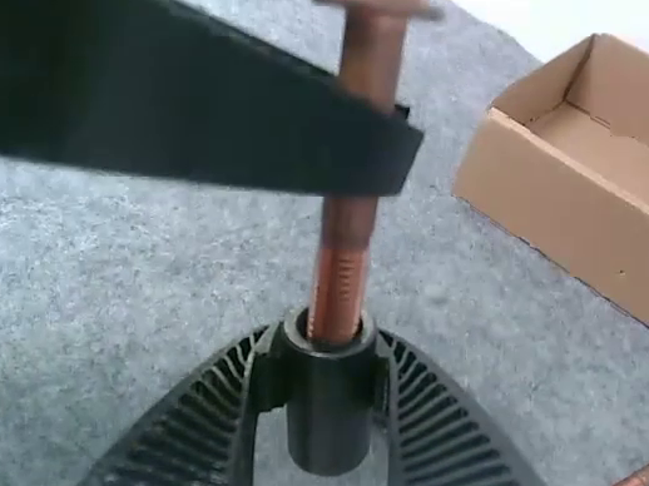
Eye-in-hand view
Say the depth of the black sleeve at (327, 406). [centimeters] Digits only.
12.1
Under 70 cm from the camera, the spot at pixel (89, 291)? (yes/no)
Yes
What's the depth to the spot at pixel (546, 431), in centimeters? Digits only.
27.7
Is the spot at pixel (347, 367) more in the foreground than the spot at pixel (337, 482)? (yes/no)
Yes
The spot at pixel (372, 385) vs the spot at pixel (550, 189), which is nearer the lens?
spot at pixel (372, 385)
